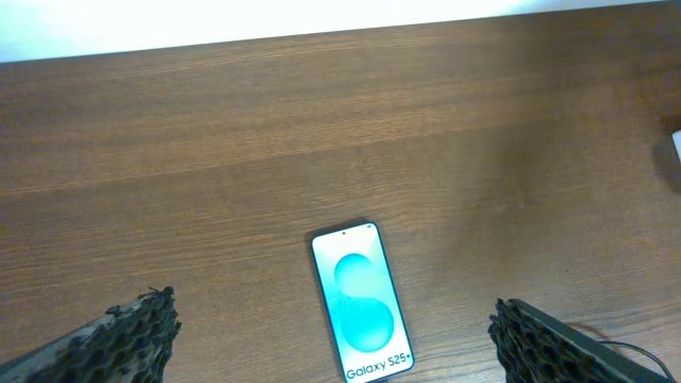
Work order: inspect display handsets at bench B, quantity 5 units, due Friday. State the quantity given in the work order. 5 units
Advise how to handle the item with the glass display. Grip gently by its sides, avoiding pressure on the screen.
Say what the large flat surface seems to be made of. It seems to be made of wood or a wood-grain laminate.
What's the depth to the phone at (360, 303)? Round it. 36 cm
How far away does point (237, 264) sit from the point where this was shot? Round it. 36 cm
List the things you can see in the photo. A phone with a lit screen lies on a brown wood-grain surface, with two dark textured gripper fingers, a thin dark cable and the edge of a white object also in view.
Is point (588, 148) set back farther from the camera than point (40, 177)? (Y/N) Y
